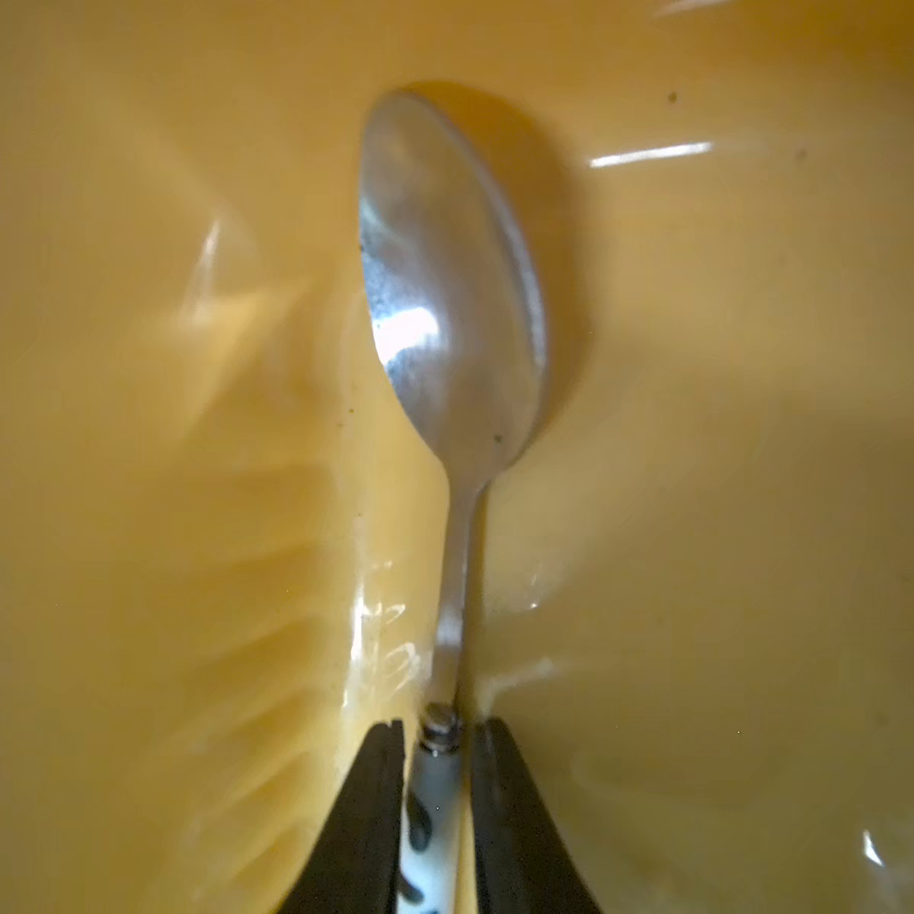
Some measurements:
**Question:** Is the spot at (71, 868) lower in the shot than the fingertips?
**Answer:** Yes.

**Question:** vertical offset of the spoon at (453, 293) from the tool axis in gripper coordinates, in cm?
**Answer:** Shift 7.3 centimetres up.

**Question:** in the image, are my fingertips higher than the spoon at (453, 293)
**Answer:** No.

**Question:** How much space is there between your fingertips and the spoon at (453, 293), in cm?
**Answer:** I estimate 7.6 centimetres.

